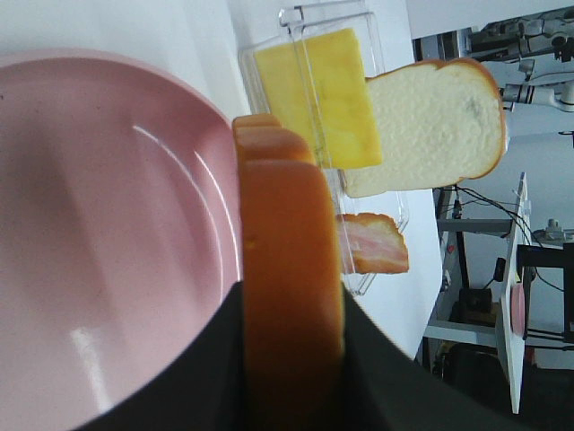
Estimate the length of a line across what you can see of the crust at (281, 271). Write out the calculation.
Real span ≈ 1.8 cm
Edges: (243, 274), (339, 269)
Span in pixels = √((339 - 243)² + (274 - 269)²) = 96 px
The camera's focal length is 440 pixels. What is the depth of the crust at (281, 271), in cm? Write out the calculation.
Distance = focal length × real span / span in pixels = 440 × 1.8 / 96 = 8.2 cm
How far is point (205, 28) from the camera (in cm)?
26.3
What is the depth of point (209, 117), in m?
0.217
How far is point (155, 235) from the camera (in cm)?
21.7
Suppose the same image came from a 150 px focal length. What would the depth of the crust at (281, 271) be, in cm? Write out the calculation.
Distance = focal length × real span / span in pixels = 150 × 1.8 / 96 = 2.8 cm
